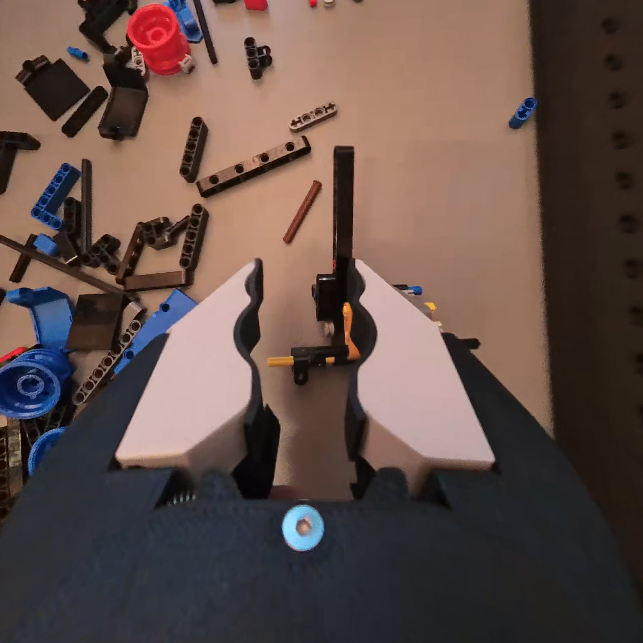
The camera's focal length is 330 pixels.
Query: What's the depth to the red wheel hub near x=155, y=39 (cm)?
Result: 18.6 centimeters
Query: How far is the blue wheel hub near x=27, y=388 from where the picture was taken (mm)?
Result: 168 millimeters
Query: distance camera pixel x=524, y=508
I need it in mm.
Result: 59 millimeters
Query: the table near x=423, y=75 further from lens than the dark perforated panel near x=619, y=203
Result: yes
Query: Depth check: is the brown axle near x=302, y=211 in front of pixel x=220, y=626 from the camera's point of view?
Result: no
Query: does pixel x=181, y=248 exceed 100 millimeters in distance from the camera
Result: yes
